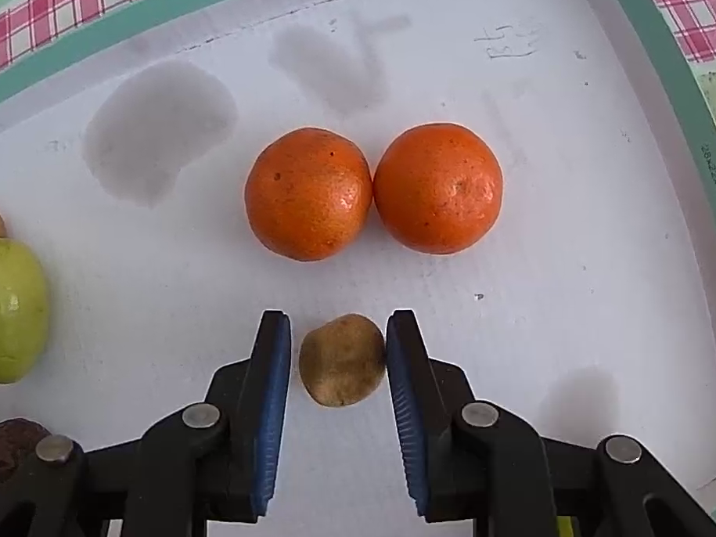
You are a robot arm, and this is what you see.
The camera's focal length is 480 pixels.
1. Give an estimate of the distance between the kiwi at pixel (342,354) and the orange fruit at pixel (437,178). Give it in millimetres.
51 mm
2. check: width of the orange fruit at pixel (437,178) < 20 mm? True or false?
False
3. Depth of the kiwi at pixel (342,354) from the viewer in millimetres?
120 mm
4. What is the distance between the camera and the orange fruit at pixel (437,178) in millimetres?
117 mm
